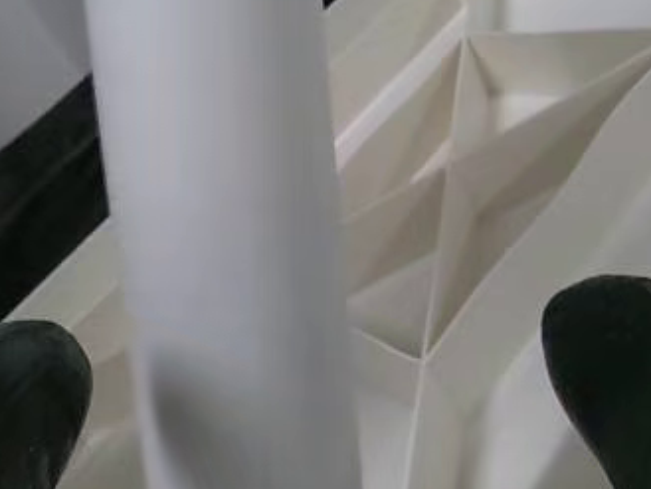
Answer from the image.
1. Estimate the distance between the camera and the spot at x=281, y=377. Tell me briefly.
Looks like 99 millimetres.
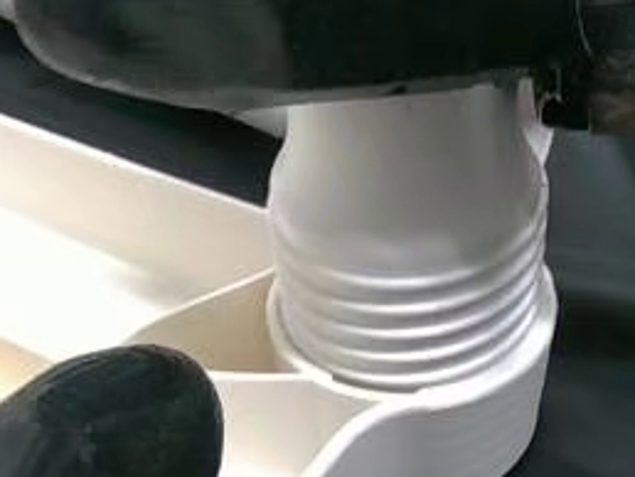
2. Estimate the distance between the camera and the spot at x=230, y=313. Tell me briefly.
Looks like 199 millimetres.
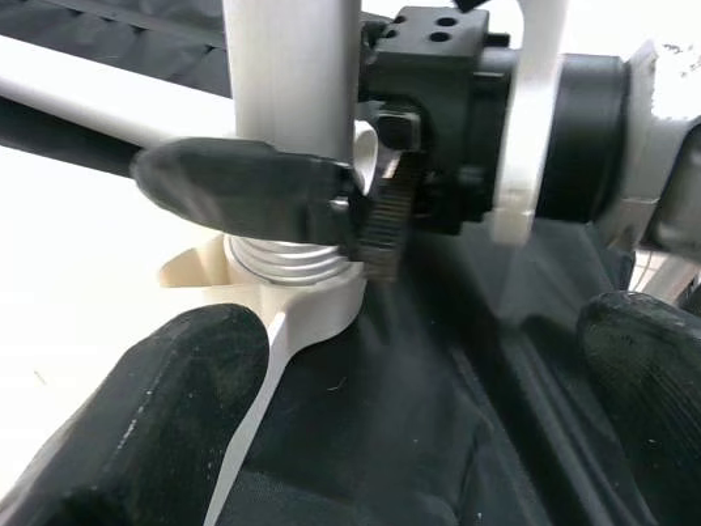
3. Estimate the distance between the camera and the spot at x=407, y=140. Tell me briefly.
Looks like 149 millimetres.
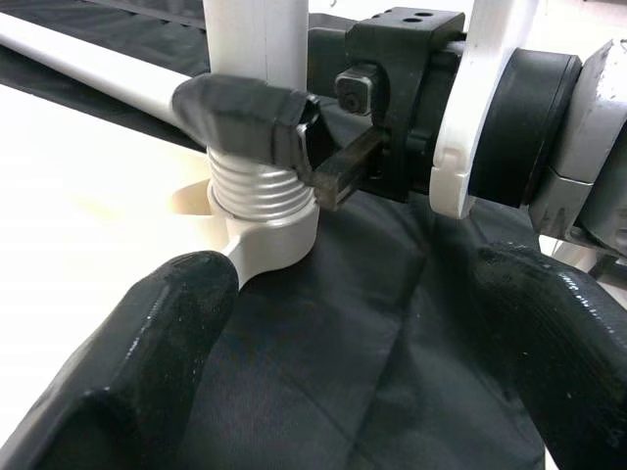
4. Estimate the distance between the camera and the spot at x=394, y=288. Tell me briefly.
Looks like 223 millimetres.
